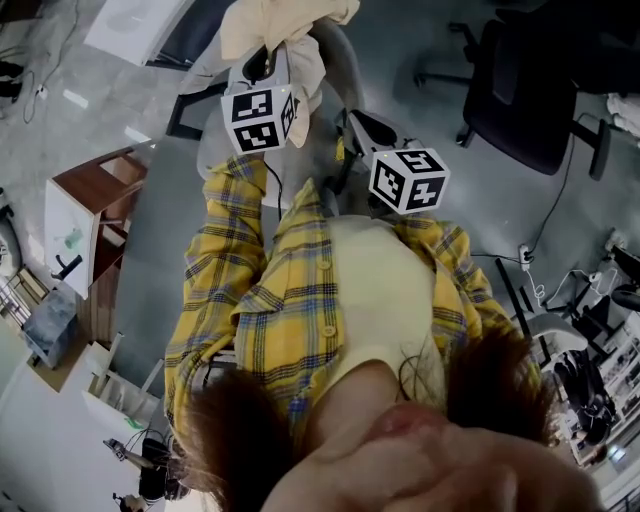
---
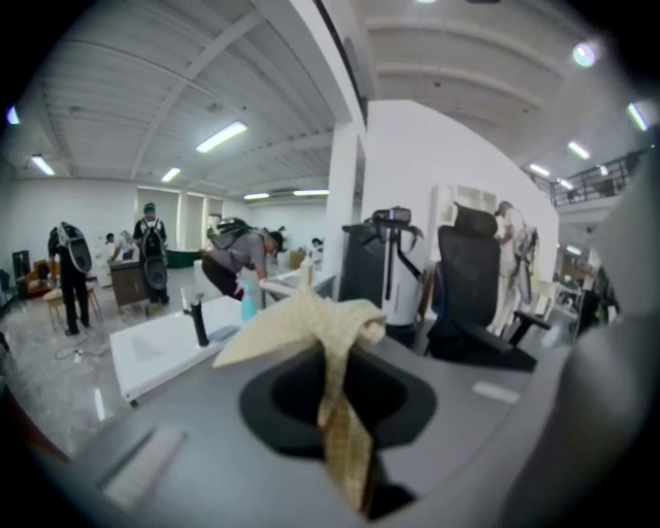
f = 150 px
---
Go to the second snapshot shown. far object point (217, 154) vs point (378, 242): Point (217, 154)
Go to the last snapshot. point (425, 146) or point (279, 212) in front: Point (425, 146)
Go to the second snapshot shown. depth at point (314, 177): 4.06m
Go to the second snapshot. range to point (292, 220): 5.61m
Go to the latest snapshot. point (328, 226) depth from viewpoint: 1.73m
